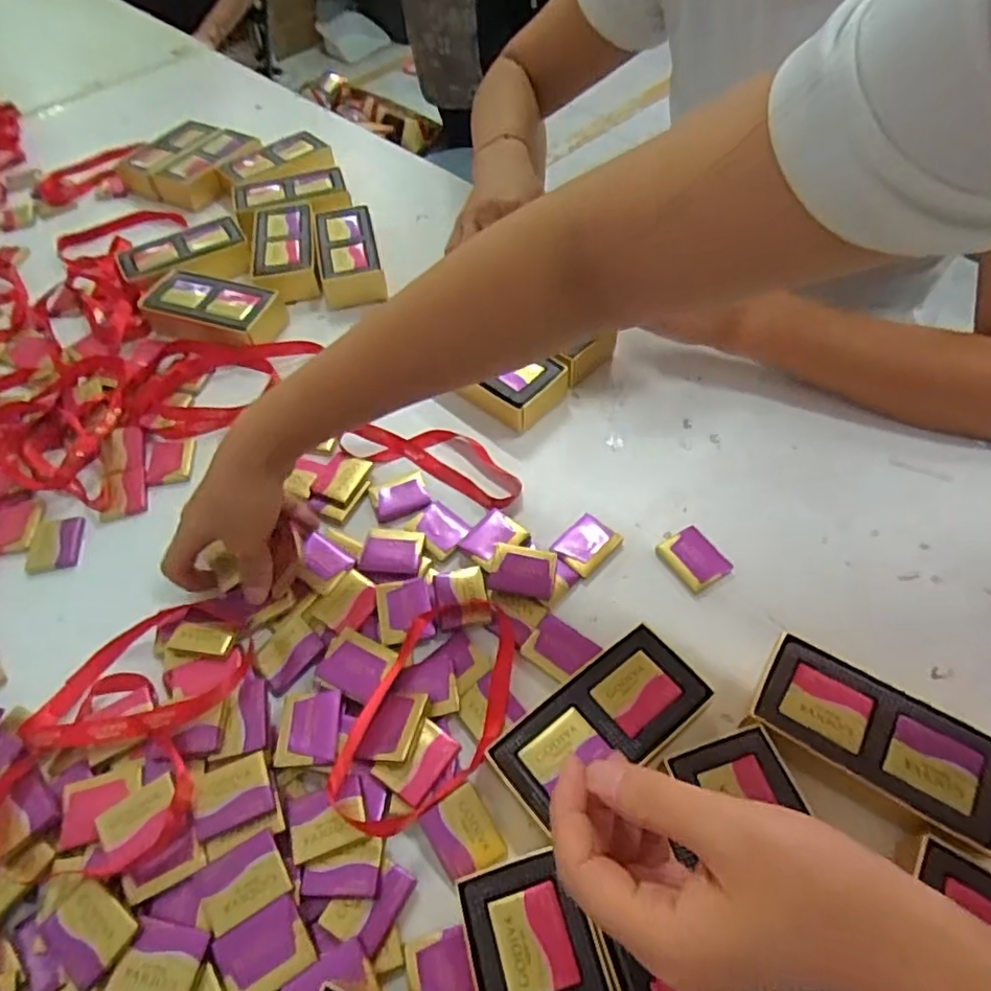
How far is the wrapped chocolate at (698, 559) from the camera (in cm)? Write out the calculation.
Edges: (669, 535), (715, 583)
Real size ≈ 4.3 cm
Size in the image = sqrt((715 - 669)^2 + (583 - 535)^2) = 66 px
Focal length ≈ 640 px
Depth = focal length * real size / size in the image = 640 * 4.3 / 66 = 41.7 cm
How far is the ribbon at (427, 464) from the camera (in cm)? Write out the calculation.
Edges: (358, 428), (522, 494)
Real size ≈ 13.1 cm
Size in the image = sqrt((522 - 358)^2 + (494 - 428)^2) = 177 px
Depth = focal length * real size / size in the image = 640 * 13.1 / 177 = 47.4 cm
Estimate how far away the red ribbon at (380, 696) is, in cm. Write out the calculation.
Edges: (498, 608), (364, 835)
Real size ≈ 14.4 cm
Size in the image = sqrt((498 - 364)^2 + (835 - 608)^2) = 264 px
Depth = focal length * real size / size in the image = 640 * 14.4 / 264 = 34.9 cm
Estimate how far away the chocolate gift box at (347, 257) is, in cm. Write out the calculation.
Edges: (339, 209), (357, 307)
Real size ≈ 9.5 cm
Size in the image = sqrt((357 - 339)^2 + (307 - 209)^2) = 100 px
Depth = focal length * real size / size in the image = 640 * 9.5 / 100 = 60.8 cm
